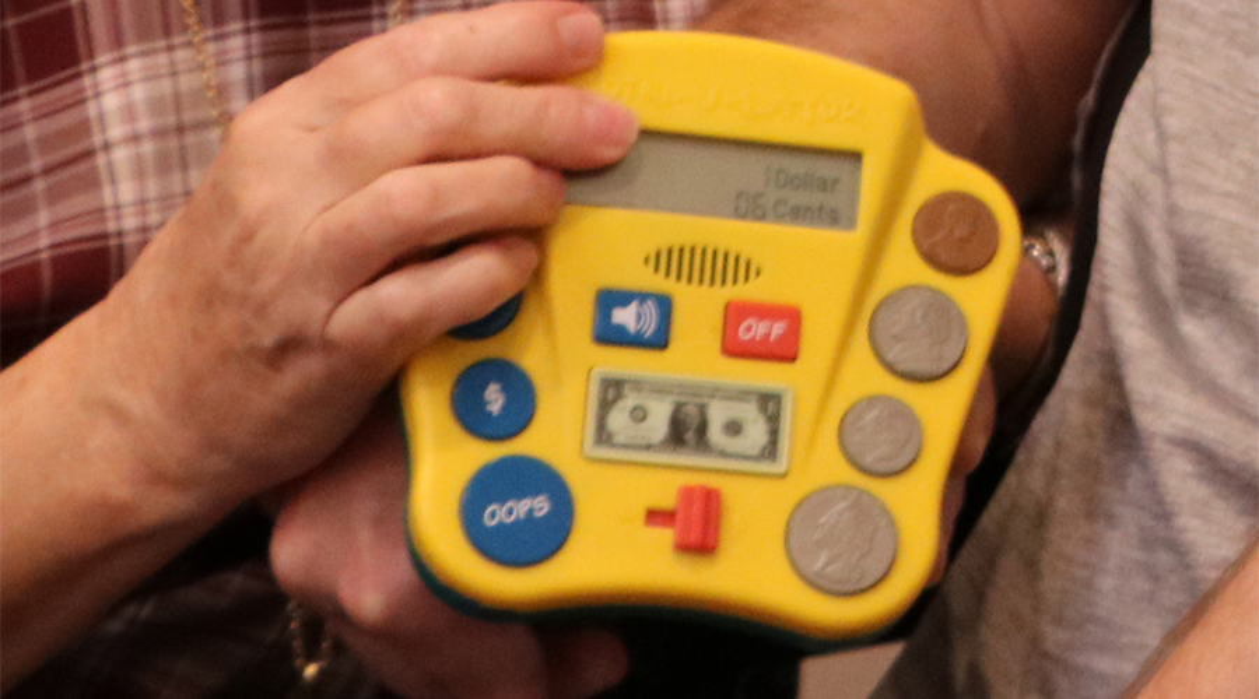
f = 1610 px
To fit around the yellow toy device, the fingers should spread 0.14 m.
Along its longest axis, the lcd display screen measures 0.07 m.
The straight-line distance between the yellow toy device @ <719, 359> and the speaker grille @ <702, 266> is 0.02 m.
The real-world distance between the silver colored coin button @ <841, 540> and the lcd display screen @ <728, 182> is approximately 0.08 m.
